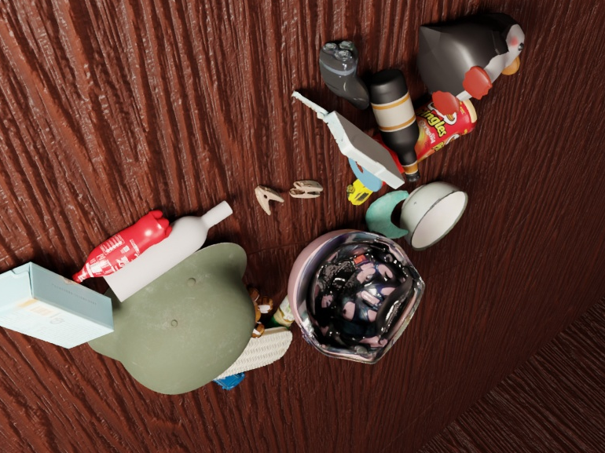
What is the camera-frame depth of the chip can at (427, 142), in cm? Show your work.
Edge pixels: (355, 176), (472, 102)
Actual size across the line of sight ≈ 23.3 cm
Size in the image = √((472 - 355)² + (176 - 102)²) = 138 px
Focal length ≈ 720 px
Distance = focal length · actual size / size in the image = 720 · 23.3 / 138 = 121.6 cm
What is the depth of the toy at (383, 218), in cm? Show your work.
Edge pixels: (394, 190), (394, 239)
Actual size across the line of sight ≈ 9.3 cm
Size in the image = 239 - 190 = 49 px
Distance = focal length · actual size / size in the image = 720 · 9.3 / 49 = 136.7 cm
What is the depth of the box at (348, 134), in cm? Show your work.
Edge pixels: (292, 96), (404, 180)
Actual size across the line of sight ≈ 20.2 cm
Size in the image = √((404 - 292)² + (180 - 96)²) = 140 px
Distance = focal length · actual size / size in the image = 720 · 20.2 / 140 = 103.9 cm
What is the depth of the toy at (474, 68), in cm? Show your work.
Edge pixels: (416, 63), (520, 63)
Actual size across the line of sight ≈ 16.4 cm
Size in the image = 520 - 416 = 104 px
Distance = focal length · actual size / size in the image = 720 · 16.4 / 104 = 113.5 cm
